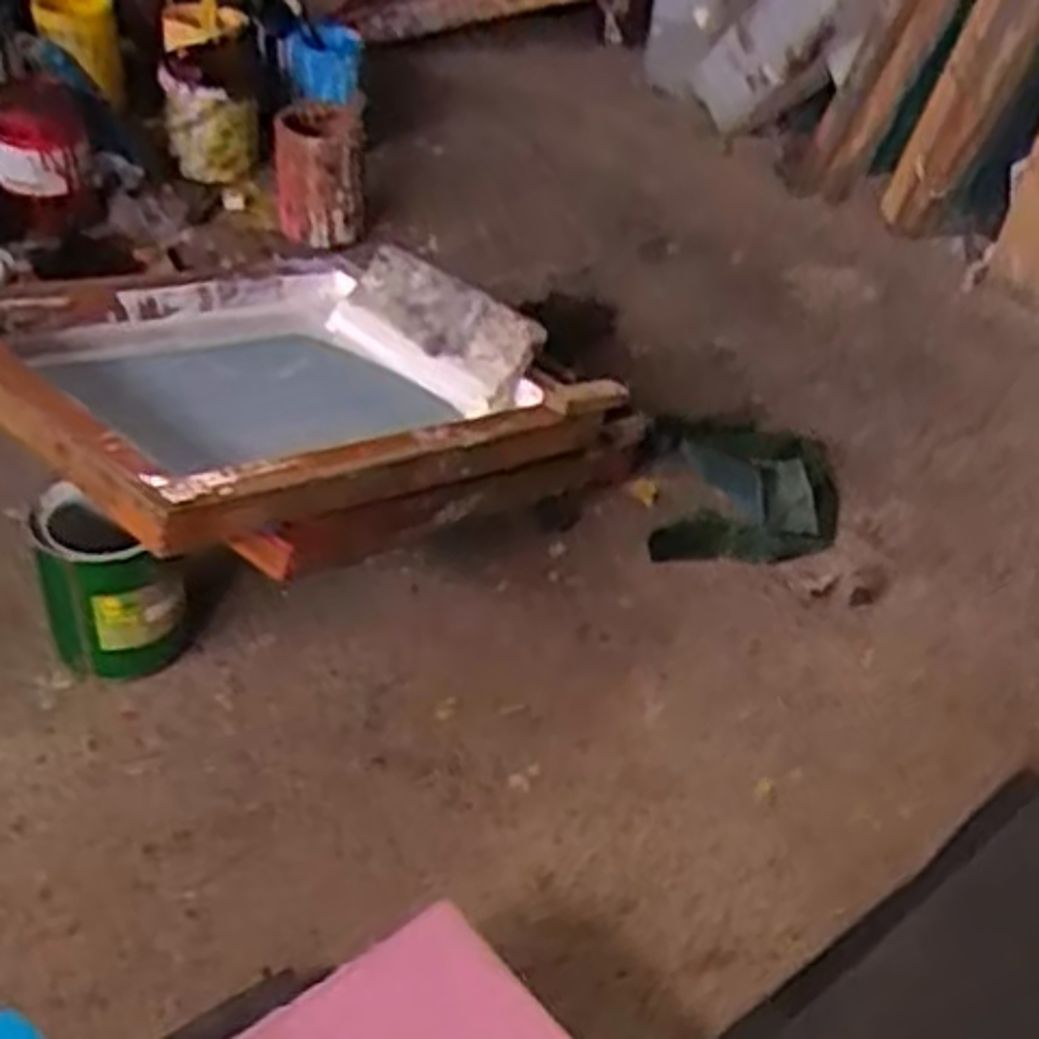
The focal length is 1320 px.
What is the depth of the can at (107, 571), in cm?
104.0
